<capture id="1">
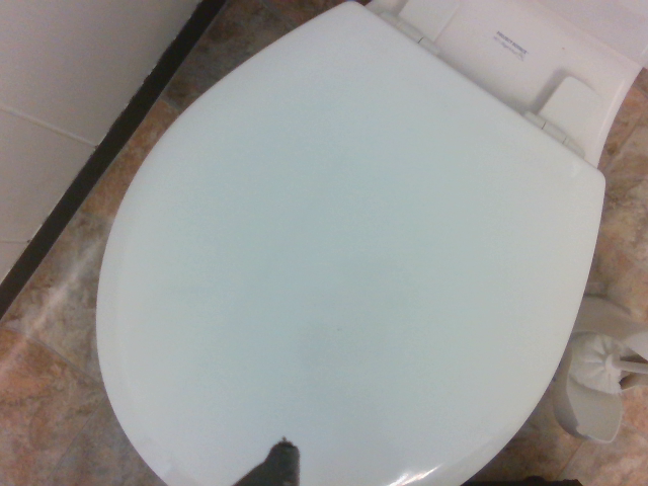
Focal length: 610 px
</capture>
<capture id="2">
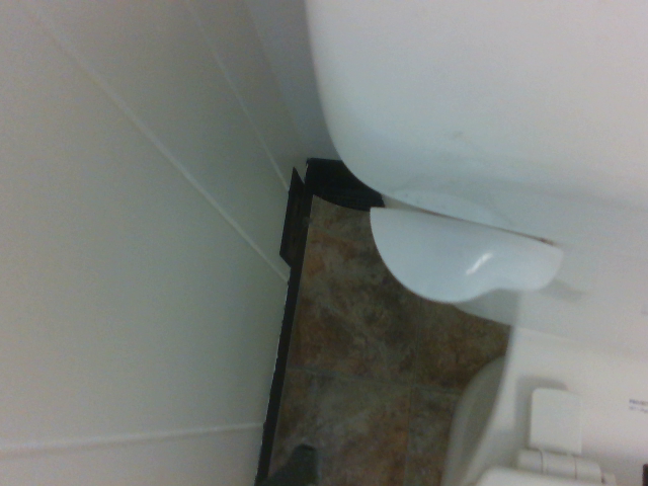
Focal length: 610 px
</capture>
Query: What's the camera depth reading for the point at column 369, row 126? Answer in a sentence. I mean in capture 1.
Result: The distance from the camera to the point at column 369, row 126 is 39.8 centimetres.
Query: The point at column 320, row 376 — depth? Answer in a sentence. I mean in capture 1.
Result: The point at column 320, row 376 is at a depth of 37.7 centimetres.
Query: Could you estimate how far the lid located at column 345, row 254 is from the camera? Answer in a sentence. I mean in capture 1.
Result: The z-distance from the camera to the lid located at column 345, row 254 is 38.6 centimetres.
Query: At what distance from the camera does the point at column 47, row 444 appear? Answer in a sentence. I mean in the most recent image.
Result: Relative to the camera, the point at column 47, row 444 sits at a depth of 32.9 centimetres.
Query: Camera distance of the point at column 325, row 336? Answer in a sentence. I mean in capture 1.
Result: The distance from the camera to the point at column 325, row 336 is 38.0 centimetres.
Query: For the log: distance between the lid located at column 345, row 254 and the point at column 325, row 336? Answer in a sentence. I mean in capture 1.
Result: From the lid located at column 345, row 254 to the point at column 325, row 336 it is 5.3 centimetres.
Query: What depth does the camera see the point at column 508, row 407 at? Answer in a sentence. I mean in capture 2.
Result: The point at column 508, row 407 sits 48.5 centimetres from the camera.
